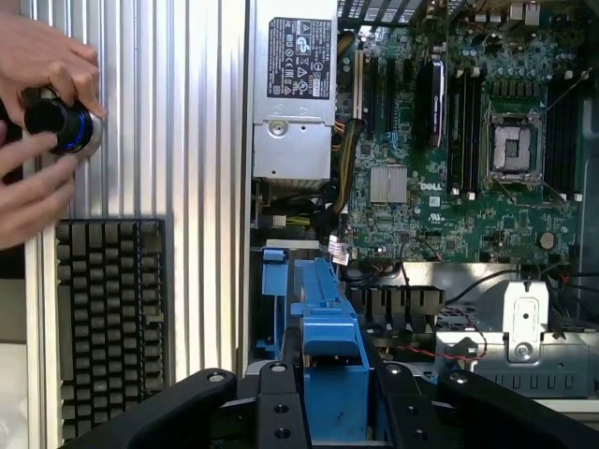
Prompt: So how far away from us is the spot at pixel (376, 301) in this picture?
Response: 37.9 centimetres

Prompt: What's the length of the vector from the spot at pixel (111, 408) to the spot at pixel (155, 236)?
Response: 21.5 centimetres

Prompt: I want to know how far the spot at pixel (111, 408) is from the camera.
Response: 44.0 centimetres

